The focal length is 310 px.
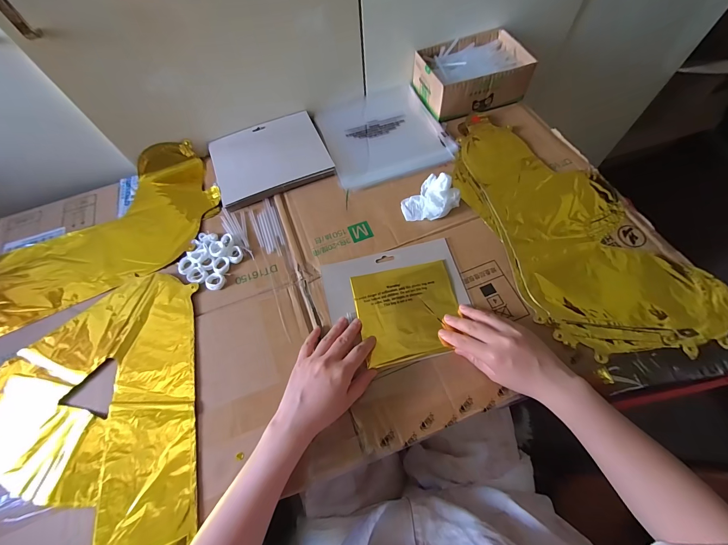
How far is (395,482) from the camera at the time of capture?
52.3 centimetres

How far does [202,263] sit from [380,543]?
1.440 feet

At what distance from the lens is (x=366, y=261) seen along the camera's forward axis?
18.39 inches

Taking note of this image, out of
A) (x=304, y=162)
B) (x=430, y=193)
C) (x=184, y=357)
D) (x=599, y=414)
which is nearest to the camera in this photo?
(x=599, y=414)

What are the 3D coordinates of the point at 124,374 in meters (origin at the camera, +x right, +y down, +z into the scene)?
(-0.314, 0.134, 0.410)

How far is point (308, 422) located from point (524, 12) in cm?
89.4

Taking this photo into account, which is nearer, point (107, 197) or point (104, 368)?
point (104, 368)

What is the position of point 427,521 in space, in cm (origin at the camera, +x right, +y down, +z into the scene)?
(7.5, 29.4, 36.9)

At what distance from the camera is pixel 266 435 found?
0.331 metres

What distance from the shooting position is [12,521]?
0.355 metres

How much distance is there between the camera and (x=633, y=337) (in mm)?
403

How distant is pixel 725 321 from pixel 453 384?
0.373 metres

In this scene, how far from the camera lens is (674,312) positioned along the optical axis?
420 mm

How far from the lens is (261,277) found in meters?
0.471

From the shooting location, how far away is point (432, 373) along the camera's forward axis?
1.307 ft

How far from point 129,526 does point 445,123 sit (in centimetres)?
74.7

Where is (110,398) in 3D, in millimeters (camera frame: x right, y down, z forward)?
(-324, 161, 400)

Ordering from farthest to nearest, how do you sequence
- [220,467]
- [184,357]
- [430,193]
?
[430,193], [184,357], [220,467]

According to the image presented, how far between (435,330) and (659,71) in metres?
1.179

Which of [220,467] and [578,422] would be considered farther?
[220,467]

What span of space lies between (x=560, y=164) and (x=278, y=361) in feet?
1.834

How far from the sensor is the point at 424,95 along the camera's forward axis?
2.017ft

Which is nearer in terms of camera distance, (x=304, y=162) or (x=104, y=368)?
(x=104, y=368)
